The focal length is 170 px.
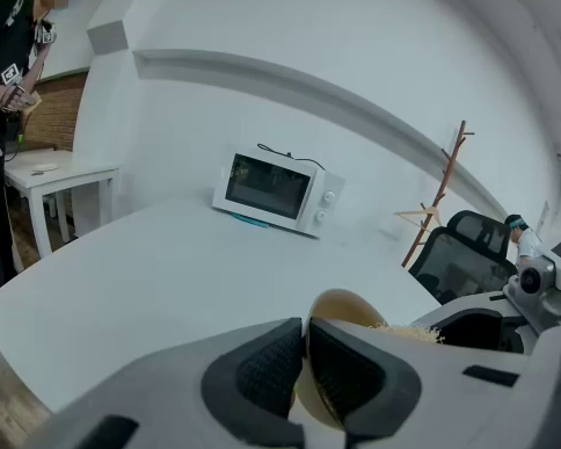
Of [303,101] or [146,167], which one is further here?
[146,167]

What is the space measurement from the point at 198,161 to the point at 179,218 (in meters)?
0.69

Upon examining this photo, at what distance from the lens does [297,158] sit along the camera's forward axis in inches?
40.20

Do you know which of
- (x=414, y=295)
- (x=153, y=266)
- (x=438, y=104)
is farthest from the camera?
(x=438, y=104)

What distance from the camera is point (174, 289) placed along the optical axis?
259 mm

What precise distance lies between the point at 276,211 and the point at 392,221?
3.176 feet

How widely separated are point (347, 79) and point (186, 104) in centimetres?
95.7

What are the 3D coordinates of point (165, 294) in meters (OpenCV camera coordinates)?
(-0.184, 0.106, 0.243)

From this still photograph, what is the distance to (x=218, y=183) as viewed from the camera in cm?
60.1

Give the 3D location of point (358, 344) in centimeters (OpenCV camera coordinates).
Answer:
(3.5, 5.5, 6.5)

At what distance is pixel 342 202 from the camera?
1093mm

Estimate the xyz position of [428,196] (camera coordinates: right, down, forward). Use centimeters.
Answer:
(111.0, -22.9, 105.0)

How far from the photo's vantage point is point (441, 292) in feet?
2.02

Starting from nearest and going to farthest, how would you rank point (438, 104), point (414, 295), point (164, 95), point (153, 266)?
point (153, 266)
point (414, 295)
point (438, 104)
point (164, 95)

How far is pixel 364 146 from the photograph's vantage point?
3.209ft

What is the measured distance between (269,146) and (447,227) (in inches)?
43.66

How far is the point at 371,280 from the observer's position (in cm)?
47.0

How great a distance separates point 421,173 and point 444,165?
0.793 feet

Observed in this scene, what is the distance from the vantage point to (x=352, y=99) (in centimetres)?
82.6

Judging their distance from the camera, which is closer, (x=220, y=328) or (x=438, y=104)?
(x=220, y=328)

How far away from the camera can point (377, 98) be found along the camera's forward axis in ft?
2.51

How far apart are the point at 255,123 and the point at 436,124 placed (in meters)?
1.14

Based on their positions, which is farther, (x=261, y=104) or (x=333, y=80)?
(x=261, y=104)
